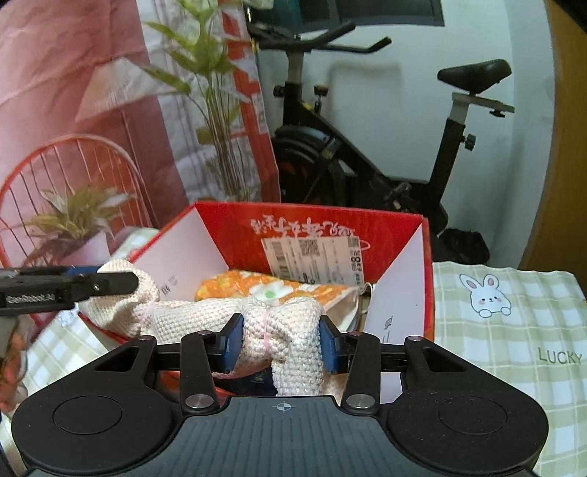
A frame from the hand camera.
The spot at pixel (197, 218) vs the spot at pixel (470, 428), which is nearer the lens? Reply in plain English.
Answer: Going with the spot at pixel (470, 428).
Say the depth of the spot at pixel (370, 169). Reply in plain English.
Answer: Looks like 914 mm.
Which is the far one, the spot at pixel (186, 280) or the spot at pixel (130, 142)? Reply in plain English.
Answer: Farther: the spot at pixel (130, 142)
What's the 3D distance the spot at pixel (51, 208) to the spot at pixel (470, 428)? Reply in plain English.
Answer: It's about 681 mm.
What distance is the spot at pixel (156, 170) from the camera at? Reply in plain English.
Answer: Close to 641 mm.
